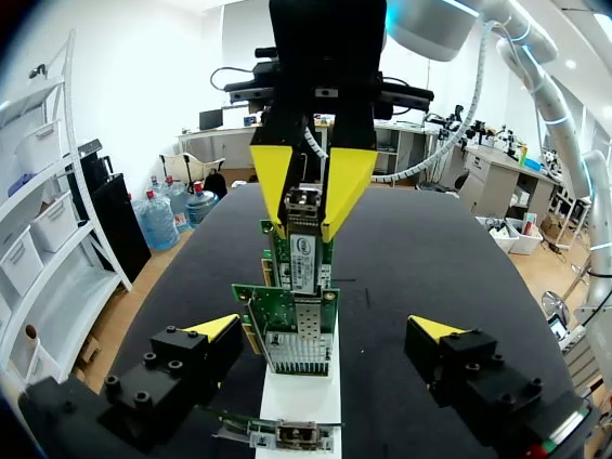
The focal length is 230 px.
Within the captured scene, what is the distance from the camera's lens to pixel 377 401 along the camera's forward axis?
179mm

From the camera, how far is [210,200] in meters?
1.518

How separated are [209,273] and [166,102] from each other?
2596 mm

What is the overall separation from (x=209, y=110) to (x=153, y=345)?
2.788 m

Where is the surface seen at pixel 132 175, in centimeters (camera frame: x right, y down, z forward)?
(-165.4, -51.4, 165.9)

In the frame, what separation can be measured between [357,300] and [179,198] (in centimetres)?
182.3

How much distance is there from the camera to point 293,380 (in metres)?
0.200

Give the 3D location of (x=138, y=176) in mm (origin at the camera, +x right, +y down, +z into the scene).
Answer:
(-1644, -516, 1736)

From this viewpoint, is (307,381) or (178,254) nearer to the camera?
(307,381)

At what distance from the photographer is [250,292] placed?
0.135 metres

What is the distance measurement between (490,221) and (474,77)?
2.063 metres

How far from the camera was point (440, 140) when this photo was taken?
2002mm

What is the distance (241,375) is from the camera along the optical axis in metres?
0.208

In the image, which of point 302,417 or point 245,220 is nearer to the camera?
point 302,417

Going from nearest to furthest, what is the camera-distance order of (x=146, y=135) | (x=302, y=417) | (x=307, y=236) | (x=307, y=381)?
(x=307, y=236)
(x=302, y=417)
(x=307, y=381)
(x=146, y=135)

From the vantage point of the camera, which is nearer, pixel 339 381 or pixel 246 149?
pixel 339 381

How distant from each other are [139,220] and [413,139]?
2891mm

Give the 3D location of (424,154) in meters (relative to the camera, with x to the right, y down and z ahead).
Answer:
(1.395, -0.916, 2.360)

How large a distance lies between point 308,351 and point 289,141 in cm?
15.8

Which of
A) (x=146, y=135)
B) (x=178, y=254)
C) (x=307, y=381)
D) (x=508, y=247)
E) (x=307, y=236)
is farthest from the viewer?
(x=146, y=135)

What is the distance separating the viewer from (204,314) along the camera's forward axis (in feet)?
0.920

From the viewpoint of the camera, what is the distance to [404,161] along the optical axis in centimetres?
249.9

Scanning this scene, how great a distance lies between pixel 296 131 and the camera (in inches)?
5.09
